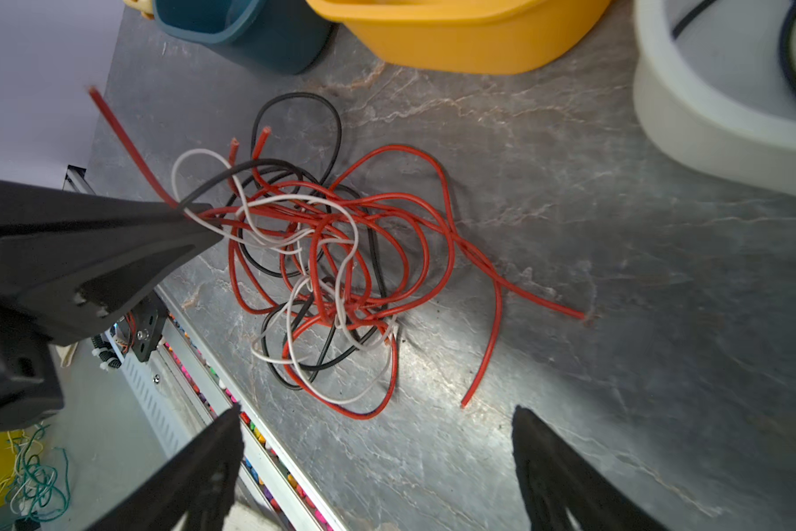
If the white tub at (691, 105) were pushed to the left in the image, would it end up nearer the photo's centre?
yes

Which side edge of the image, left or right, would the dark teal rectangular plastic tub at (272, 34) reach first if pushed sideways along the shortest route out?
left

